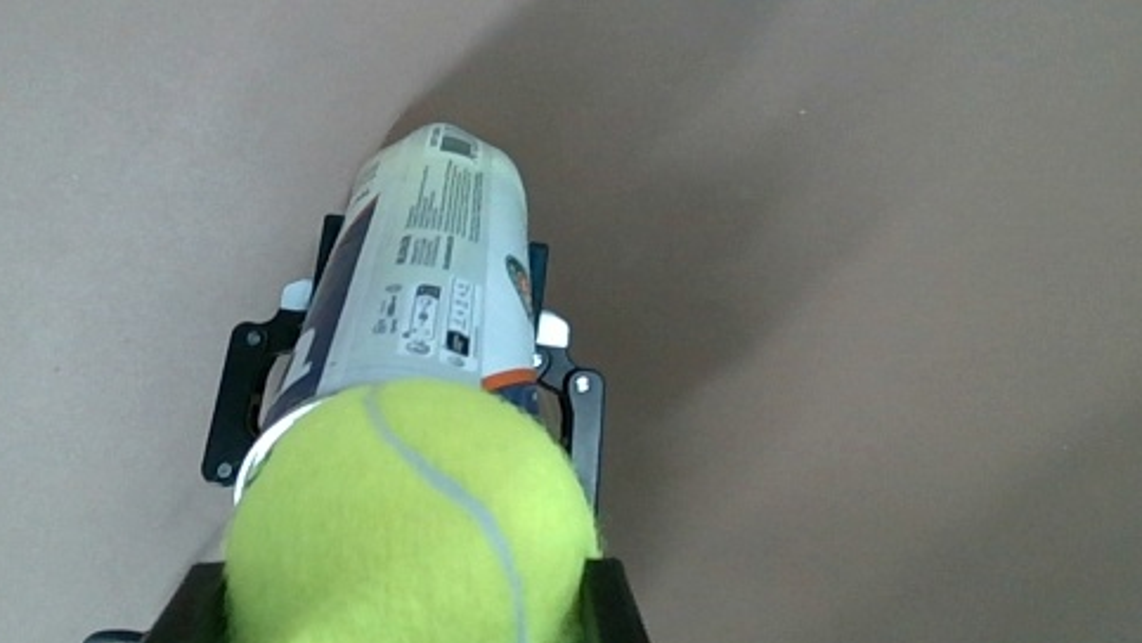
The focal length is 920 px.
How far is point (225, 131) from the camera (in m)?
0.397
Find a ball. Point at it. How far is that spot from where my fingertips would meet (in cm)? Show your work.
Where the fingertips would meet: pixel (406, 599), depth ≈ 16.4 cm
Ball: pixel (410, 540), depth ≈ 14.1 cm
Ahead = object depth − fingertip depth = 14.1 − 16.4 = -2.3 cm
Right of the fingertips ≈ 0.2 cm
Down from the fingertips ≈ -1.8 cm
Distance = √(ahead² + right² + down²) = √((-2.3)² + 0.2² + (-1.8)²) = 2.9 cm
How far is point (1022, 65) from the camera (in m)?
0.377
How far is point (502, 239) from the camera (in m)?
0.283
